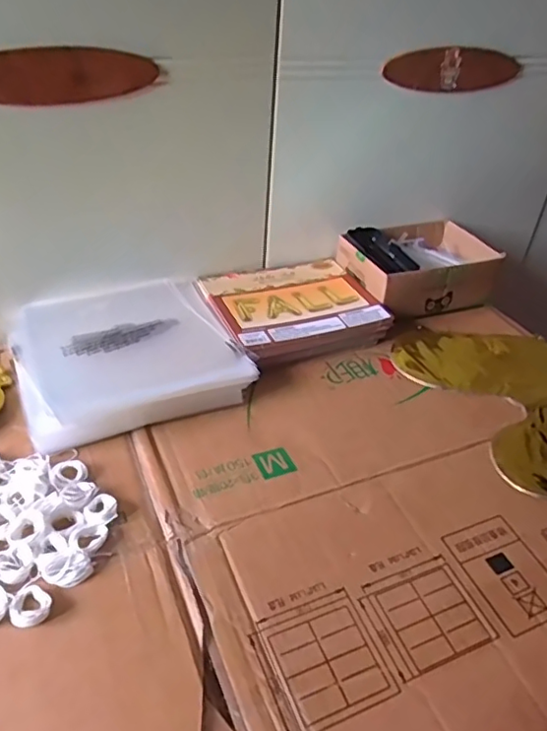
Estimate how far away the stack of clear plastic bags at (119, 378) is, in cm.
62.3
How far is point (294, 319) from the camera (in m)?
0.696
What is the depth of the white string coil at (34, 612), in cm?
40.7
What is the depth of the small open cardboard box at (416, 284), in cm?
78.5
